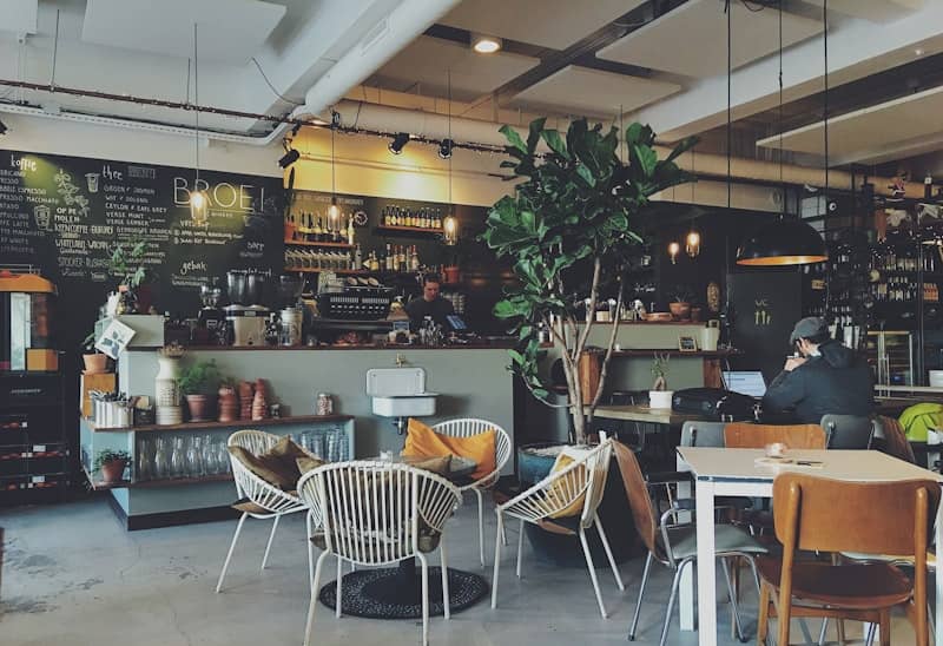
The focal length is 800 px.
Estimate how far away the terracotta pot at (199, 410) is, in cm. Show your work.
Edge pixels: (186, 407), (214, 407)
Actual size ~ 19.5 cm
Apparent size = 214 - 186 = 28 px
Distance from the camera = focal length * actual size / apparent size = 800 * 19.5 / 28 = 557.1 cm
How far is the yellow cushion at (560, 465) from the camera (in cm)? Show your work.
Edge pixels: (565, 448), (570, 516)
Actual size ~ 33.9 cm
Apparent size = sqrt((570 - 565)**2 + (516 - 448)**2) = 68 px
Distance from the camera = focal length * actual size / apparent size = 800 * 33.9 / 68 = 398.8 cm
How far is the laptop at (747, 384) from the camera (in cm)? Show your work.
Edge pixels: (723, 384), (766, 384)
Actual size ~ 35.9 cm
Apparent size = 766 - 723 = 43 px
Distance from the camera = focal length * actual size / apparent size = 800 * 35.9 / 43 = 667.9 cm
